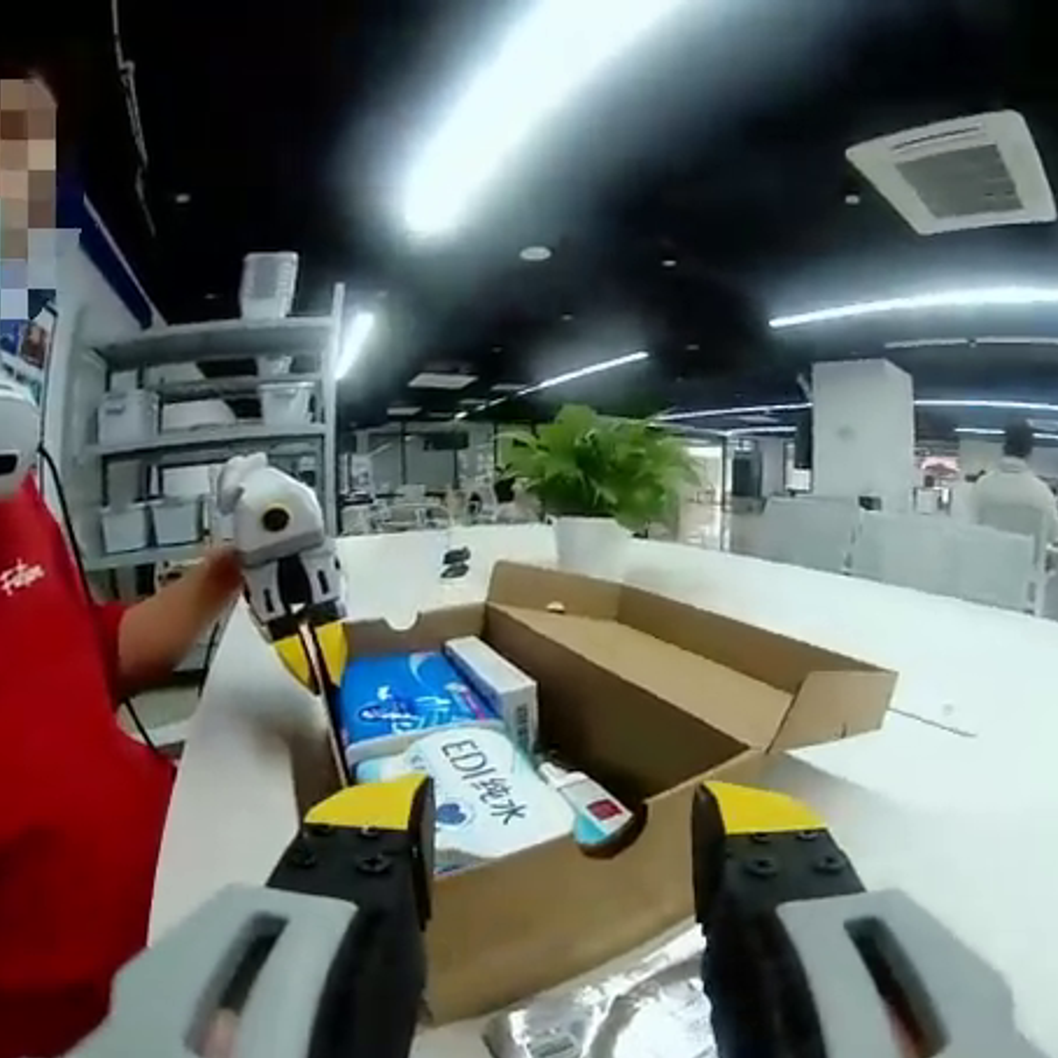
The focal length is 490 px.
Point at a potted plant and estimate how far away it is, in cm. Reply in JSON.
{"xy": [597, 478], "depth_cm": 83.4}
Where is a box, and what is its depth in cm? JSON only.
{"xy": [509, 921], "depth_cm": 13.0}
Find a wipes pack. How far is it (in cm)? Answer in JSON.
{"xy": [462, 781], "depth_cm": 20.9}
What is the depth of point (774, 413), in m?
4.699
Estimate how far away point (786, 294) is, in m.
3.179
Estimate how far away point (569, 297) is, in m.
3.587
